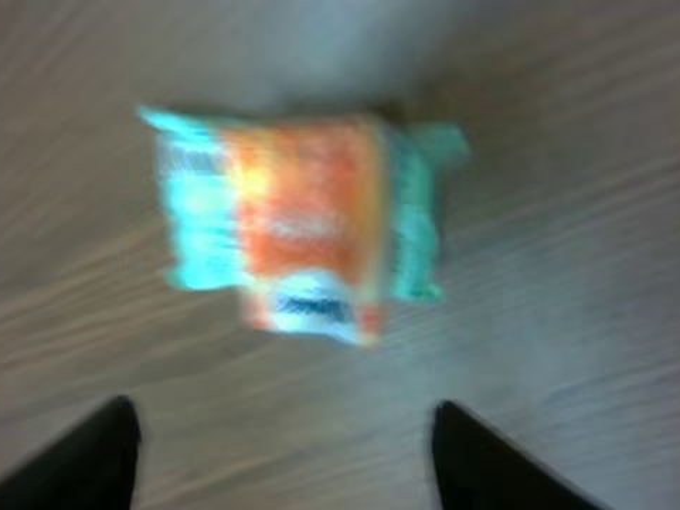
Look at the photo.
Operator: What depth does the camera see point (380, 238) at, in inches? Answer in a sentence.
Robot: As far as I can tell, point (380, 238) is 6.2 inches from the camera.
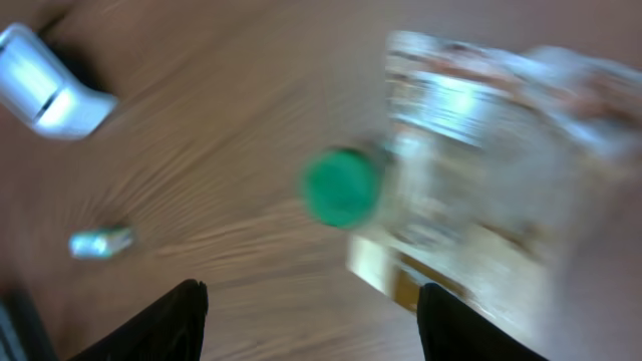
Operator: What depth does the camera see point (586, 43) at, in inches? Answer in a sentence.
Robot: As far as I can tell, point (586, 43) is 9.9 inches from the camera.
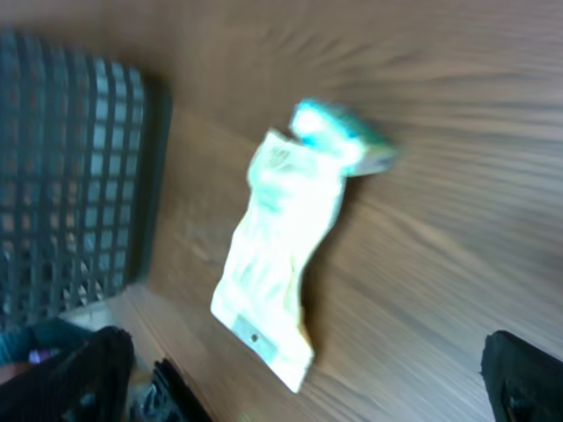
Operator: What depth does the camera see point (419, 405) at, in inches? Answer in a sentence.
Robot: As far as I can tell, point (419, 405) is 11.4 inches from the camera.
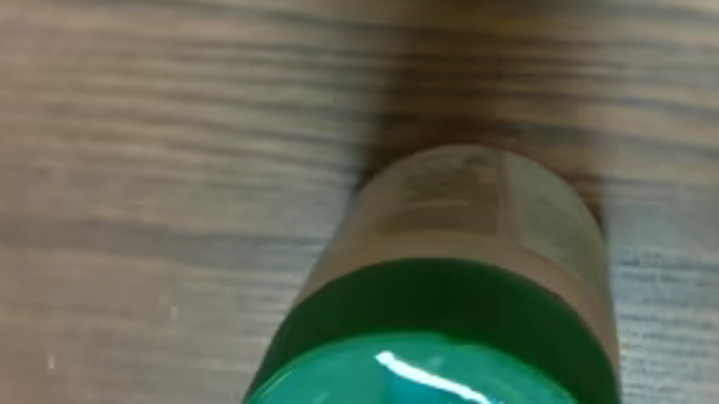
Operator: What depth does the camera see point (385, 392) at, in inches? Answer in a sentence.
Robot: As far as I can tell, point (385, 392) is 4.8 inches from the camera.
